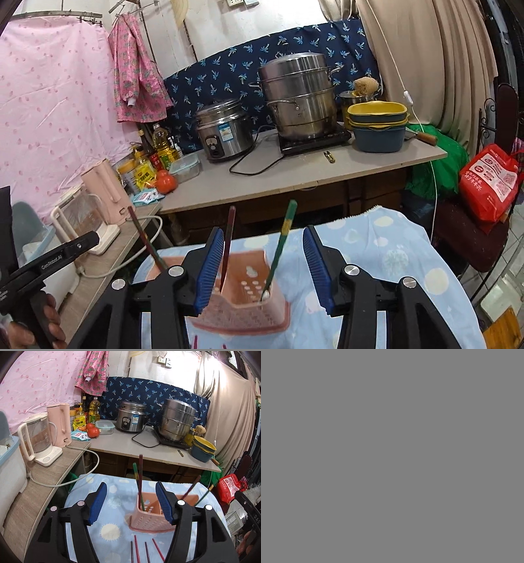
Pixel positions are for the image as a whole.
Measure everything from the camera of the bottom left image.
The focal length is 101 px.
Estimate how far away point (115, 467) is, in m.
0.797
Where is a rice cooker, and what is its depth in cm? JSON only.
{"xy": [130, 418], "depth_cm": 75.4}
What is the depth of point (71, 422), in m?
0.662
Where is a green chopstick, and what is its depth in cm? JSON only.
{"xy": [135, 467], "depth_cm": 21.8}
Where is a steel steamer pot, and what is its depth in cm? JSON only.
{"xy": [176, 421], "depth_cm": 64.6}
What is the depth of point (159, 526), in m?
0.228
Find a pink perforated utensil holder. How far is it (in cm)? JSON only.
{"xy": [153, 516], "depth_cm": 18.8}
